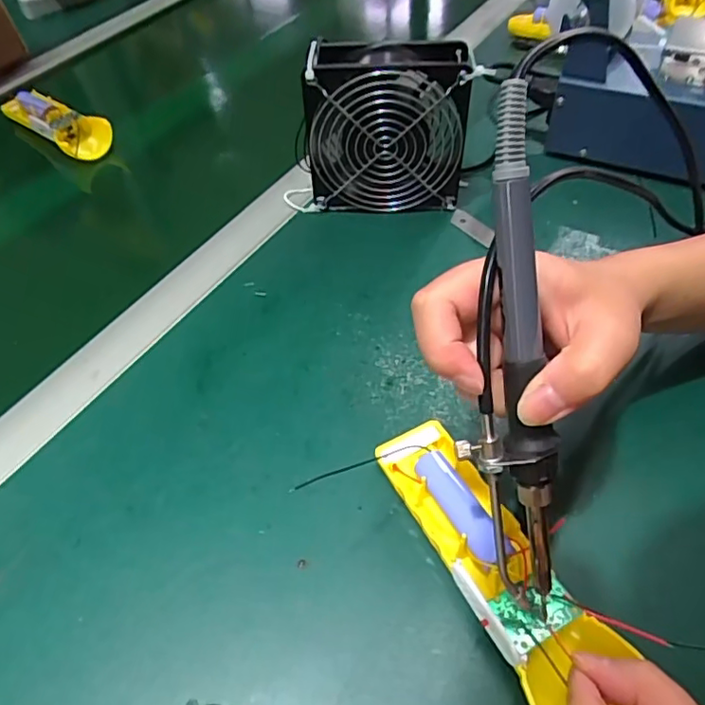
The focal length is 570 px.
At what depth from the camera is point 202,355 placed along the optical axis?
39.8 centimetres

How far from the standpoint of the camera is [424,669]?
0.895 feet

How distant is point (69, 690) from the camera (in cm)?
27.6

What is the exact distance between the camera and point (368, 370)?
38.4 centimetres

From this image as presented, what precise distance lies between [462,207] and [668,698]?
0.367 meters

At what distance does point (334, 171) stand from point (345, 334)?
142 millimetres

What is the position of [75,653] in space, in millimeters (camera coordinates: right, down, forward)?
(-138, 150, 285)

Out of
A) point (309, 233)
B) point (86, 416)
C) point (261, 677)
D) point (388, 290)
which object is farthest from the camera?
point (309, 233)

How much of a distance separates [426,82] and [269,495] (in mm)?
297

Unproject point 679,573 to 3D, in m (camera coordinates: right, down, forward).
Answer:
(0.168, 0.113, 0.294)

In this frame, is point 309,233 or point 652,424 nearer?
point 652,424

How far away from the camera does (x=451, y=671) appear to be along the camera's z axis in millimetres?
271

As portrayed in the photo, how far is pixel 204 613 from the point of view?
0.964 feet

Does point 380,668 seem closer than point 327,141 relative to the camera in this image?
Yes

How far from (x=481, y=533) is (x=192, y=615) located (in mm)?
153

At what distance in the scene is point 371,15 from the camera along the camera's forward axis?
3.611 feet

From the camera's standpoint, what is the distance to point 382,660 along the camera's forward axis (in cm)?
27.7

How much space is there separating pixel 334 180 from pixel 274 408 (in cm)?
20.3

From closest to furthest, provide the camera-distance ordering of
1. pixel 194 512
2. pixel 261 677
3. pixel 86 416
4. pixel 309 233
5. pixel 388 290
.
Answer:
pixel 261 677, pixel 194 512, pixel 86 416, pixel 388 290, pixel 309 233

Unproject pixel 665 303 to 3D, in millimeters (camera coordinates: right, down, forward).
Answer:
(151, -24, 277)

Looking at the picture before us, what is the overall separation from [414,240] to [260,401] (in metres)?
0.185

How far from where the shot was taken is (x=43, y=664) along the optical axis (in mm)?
283

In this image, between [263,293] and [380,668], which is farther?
[263,293]
